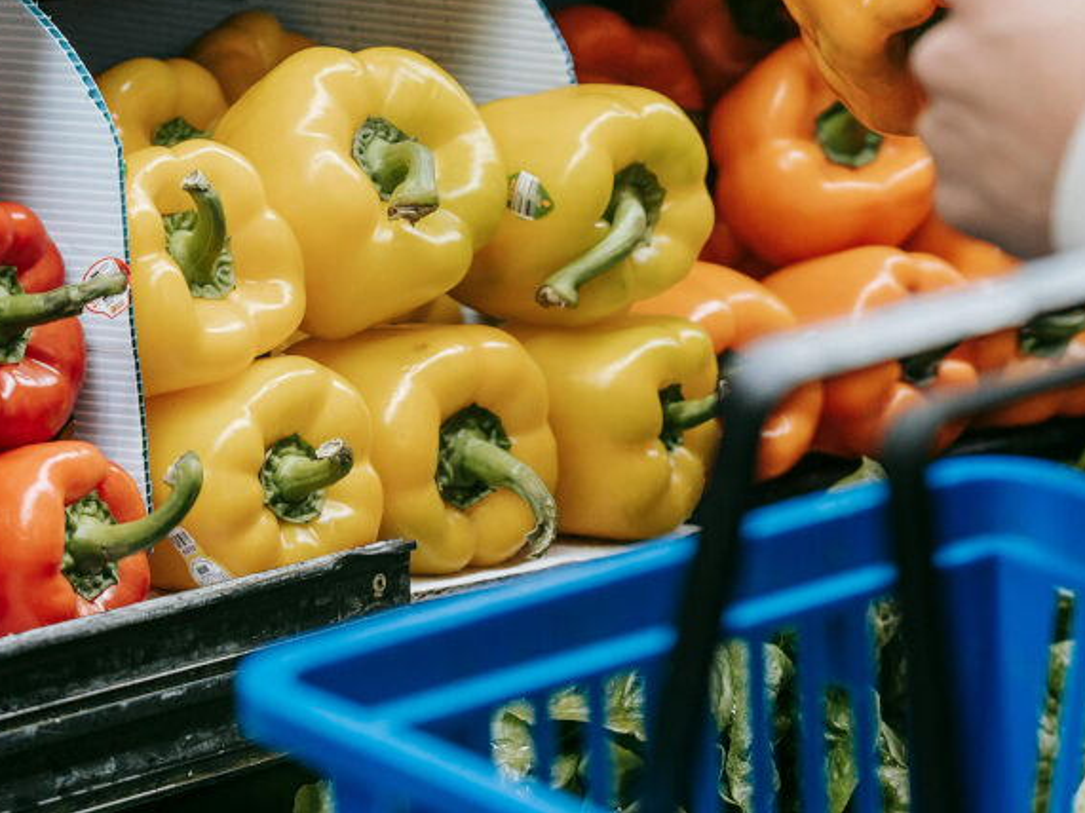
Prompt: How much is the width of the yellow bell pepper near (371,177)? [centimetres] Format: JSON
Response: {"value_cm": 7.9}

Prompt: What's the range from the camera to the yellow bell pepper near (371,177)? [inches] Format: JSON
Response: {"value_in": 64.9}

